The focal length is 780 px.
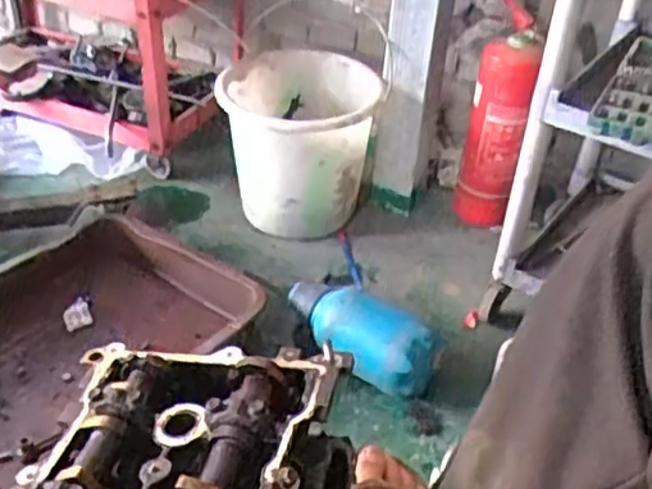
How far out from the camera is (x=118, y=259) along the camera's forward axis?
5.066 ft

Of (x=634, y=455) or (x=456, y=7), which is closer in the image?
(x=634, y=455)

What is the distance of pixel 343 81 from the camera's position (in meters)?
1.832

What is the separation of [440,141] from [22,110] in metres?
1.070

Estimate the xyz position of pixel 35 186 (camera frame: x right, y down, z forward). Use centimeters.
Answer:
(-68.6, -13.8, 181.2)

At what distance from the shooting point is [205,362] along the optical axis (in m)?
0.629

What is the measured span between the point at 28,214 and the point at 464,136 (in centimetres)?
117.4

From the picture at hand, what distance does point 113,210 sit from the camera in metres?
1.655

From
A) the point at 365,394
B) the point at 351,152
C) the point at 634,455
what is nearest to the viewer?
the point at 634,455

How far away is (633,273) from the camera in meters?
0.409

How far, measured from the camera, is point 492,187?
201.8 cm

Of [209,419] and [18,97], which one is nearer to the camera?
[209,419]

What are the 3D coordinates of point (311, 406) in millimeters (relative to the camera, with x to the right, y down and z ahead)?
(-10, 119, 569)

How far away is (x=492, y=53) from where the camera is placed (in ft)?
5.902

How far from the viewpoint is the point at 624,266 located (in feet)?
1.361

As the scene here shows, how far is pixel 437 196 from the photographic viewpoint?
2.116m

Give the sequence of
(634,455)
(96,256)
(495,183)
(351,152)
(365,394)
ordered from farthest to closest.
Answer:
(495,183) → (351,152) → (96,256) → (365,394) → (634,455)

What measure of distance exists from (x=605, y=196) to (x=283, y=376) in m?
1.523

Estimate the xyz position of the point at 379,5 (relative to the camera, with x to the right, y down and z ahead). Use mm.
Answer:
(135, -599, 1947)

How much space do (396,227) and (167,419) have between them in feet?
4.411

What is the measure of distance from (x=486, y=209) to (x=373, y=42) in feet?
1.875

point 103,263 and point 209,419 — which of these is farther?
point 103,263

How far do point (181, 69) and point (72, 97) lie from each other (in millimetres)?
400
